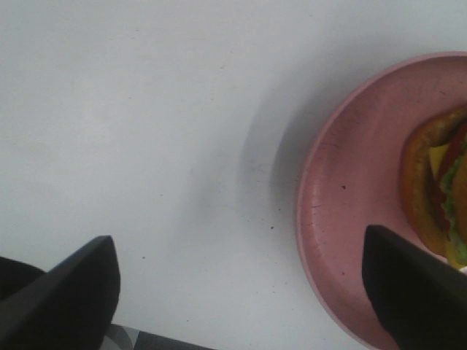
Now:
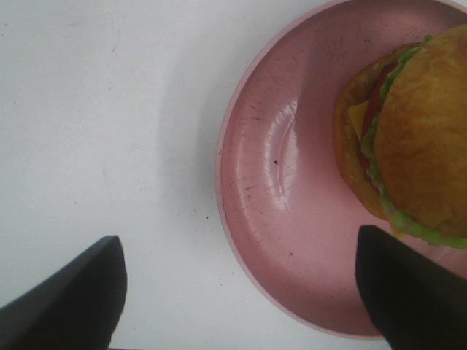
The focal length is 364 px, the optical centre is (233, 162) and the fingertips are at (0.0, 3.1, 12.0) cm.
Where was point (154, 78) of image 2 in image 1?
[251, 96]
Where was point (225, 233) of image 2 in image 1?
[296, 244]
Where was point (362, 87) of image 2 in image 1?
[438, 132]
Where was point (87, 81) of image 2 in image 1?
[195, 89]
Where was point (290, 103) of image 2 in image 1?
[366, 136]
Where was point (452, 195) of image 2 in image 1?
out of view
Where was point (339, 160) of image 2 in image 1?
[406, 192]
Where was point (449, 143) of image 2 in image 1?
out of view
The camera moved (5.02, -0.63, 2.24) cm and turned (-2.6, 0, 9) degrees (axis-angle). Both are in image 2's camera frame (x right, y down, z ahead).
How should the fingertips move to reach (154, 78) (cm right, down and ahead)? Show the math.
In image 1: (251, 96)
Lens distortion: small
Corrected for the turn = (251, 96) rotated by (2.6, 0, -9) degrees = (239, 77)
Parallax in x = 239 - 154 = 85 px
Pixels from centre = 239 - 233 = 6 px
Depth = (focal length · move right - pixels from centre · move ahead) / parallax = (364 · 5.02 - 6 · 2.24) / 85 = (1827.28 - 13.44) / 85 = 1813.84 / 85 = 21.3 cm
Right of the camera = (x - centre x) · depth / focal length = (154 - 233) · 21.3 / 364 = -4.6 cm
Down from the camera = (y - centre y) · depth / focal length = (78 - 162) · 21.3 / 364 = -4.9 cm
From the fingertips = (right, down, depth) - fingertips = (-4.6, -4.9, 21.3) - (0.0, 3.1, 12.0) = (-4.6, -8.0, 9.3) cm
If I closed now, would that point be between the fingertips? no
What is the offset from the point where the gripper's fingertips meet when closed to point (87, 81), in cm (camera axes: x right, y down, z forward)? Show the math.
In image 1: (195, 89)
Lens distortion: small
Corrected for the turn = (195, 89) rotated by (2.6, 0, -9) degrees = (182, 79)
Parallax in x = 182 - 87 = 95 px
Pixels from centre = 182 - 233 = -51 px
Depth = (focal length · move right - pixels from centre · move ahead) / parallax = (364 · 5.02 - (-51) · 2.24) / 95 = (1827.28 - (-114.24)) / 95 = 1941.52 / 95 = 20.4 cm
Right of the camera = (x - centre x) · depth / focal length = (87 - 233) · 20.4 / 364 = -8.2 cm
Down from the camera = (y - centre y) · depth / focal length = (81 - 162) · 20.4 / 364 = -4.5 cm
From the fingertips = (right, down, depth) - fingertips = (-8.2, -4.5, 20.4) - (0.0, 3.1, 12.0) = (-8.2, -7.6, 8.4) cm
If I closed now, would that point be between the fingertips? no
